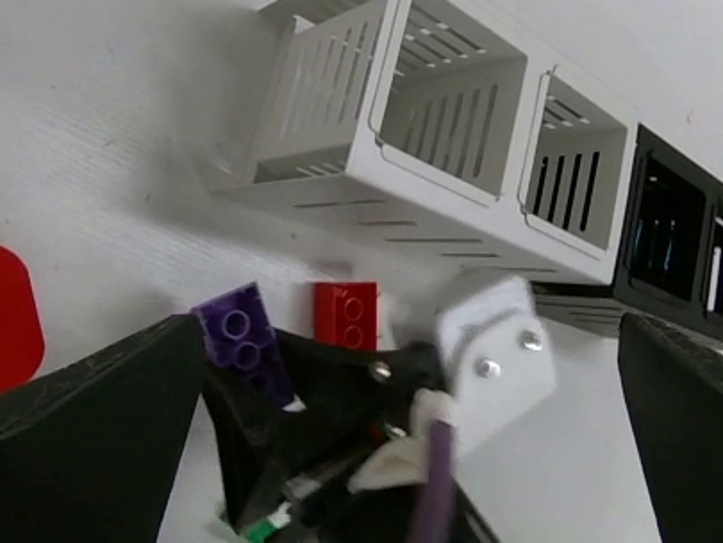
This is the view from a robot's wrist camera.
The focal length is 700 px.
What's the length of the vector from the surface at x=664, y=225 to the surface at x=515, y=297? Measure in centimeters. 29.8 centimeters
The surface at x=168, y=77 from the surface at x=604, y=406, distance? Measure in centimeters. 44.0 centimeters
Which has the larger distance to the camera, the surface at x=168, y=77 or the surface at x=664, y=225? the surface at x=664, y=225
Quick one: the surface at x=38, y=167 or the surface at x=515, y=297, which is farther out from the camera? the surface at x=38, y=167
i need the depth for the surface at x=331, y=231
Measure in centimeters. 41.4 centimeters
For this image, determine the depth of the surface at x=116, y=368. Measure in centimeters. 11.8 centimeters
